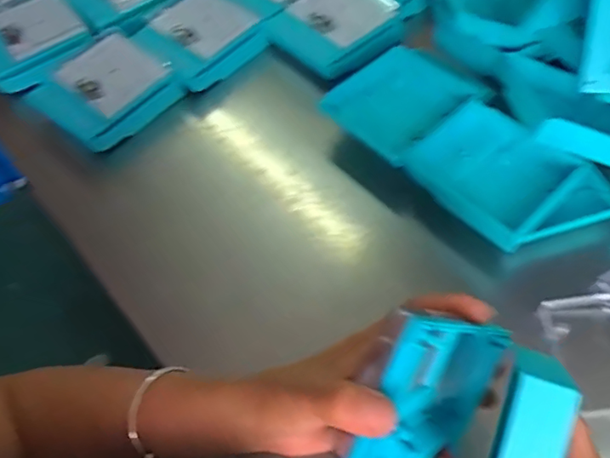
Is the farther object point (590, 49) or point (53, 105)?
point (53, 105)

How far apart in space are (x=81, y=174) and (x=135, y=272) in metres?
0.125

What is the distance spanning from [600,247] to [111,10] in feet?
1.855

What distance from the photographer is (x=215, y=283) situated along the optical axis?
2.163ft

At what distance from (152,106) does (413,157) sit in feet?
0.892

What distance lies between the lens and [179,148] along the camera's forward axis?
0.561 meters

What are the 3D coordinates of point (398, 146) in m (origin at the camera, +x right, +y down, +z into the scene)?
(0.082, -0.072, 0.459)

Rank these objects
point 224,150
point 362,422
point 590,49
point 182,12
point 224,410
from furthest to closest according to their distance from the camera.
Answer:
point 182,12
point 224,150
point 590,49
point 224,410
point 362,422

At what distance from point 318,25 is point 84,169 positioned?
28.8cm

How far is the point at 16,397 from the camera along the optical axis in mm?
357

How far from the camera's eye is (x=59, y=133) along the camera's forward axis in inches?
21.97

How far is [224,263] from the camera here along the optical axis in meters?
0.656

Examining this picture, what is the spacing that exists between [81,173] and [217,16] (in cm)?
22.2

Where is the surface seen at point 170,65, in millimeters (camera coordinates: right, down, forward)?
(-138, -167, 554)

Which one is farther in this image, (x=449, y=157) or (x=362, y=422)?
(x=449, y=157)

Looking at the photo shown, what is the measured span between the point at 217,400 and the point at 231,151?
28.1 centimetres

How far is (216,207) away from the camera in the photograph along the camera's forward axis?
1.987 ft

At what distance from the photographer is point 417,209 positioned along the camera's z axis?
1.550ft

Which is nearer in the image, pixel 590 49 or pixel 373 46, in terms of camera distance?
pixel 590 49

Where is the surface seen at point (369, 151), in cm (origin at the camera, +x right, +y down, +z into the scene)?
(5.6, -6.7, 45.6)

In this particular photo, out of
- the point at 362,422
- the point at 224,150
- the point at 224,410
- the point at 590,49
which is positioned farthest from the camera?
the point at 224,150

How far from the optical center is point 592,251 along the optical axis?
0.463 metres

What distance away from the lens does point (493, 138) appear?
469 millimetres
